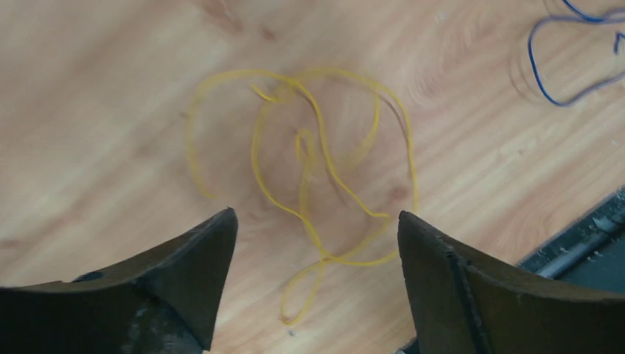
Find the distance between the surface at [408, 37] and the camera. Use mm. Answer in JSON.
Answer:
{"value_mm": 213}
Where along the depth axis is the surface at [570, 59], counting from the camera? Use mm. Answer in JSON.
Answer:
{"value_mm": 228}
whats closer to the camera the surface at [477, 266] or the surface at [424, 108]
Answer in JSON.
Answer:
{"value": "surface at [477, 266]"}
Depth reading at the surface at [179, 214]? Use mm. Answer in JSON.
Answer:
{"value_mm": 223}
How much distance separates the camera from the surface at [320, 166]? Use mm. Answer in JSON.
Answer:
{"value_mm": 226}
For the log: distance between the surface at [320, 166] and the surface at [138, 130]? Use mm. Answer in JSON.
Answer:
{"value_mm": 123}
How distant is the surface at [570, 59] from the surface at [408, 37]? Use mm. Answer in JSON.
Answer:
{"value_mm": 123}
